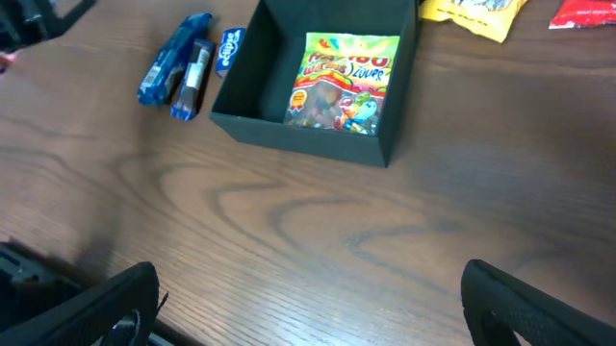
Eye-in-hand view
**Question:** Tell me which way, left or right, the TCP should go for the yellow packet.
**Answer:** right

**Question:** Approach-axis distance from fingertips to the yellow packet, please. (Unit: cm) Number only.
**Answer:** 32

